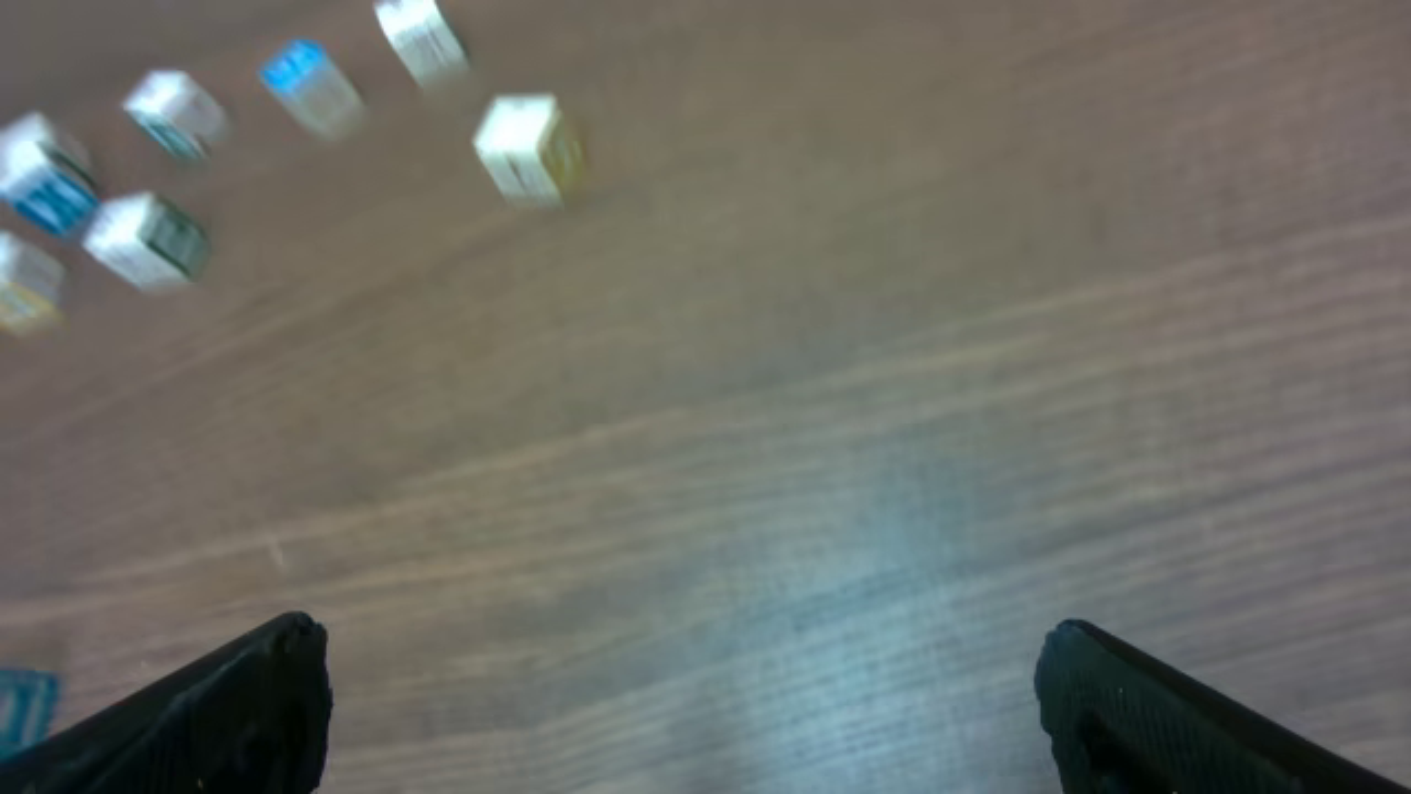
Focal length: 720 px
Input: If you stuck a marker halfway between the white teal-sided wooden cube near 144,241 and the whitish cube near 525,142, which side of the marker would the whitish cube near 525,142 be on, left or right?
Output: right
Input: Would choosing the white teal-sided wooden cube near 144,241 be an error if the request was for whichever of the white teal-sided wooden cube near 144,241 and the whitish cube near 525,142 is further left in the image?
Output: no
